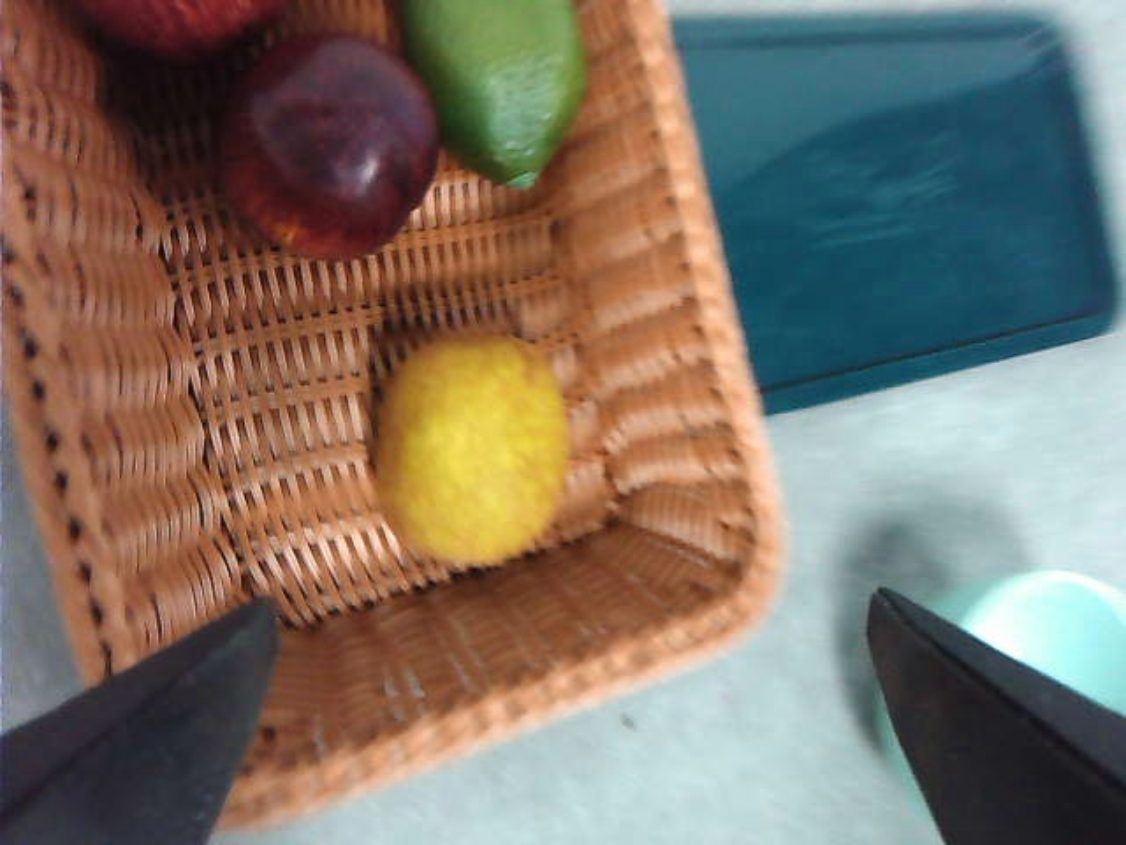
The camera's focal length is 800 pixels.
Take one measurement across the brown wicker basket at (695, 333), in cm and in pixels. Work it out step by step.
Actual size ~ 19.8 cm
Edges: (14, 441), (725, 270)
Apparent size = sqrt((725 - 14)**2 + (441 - 270)**2) = 731 px
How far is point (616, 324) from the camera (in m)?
0.279
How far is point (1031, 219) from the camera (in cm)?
38.2
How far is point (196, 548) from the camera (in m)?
0.232
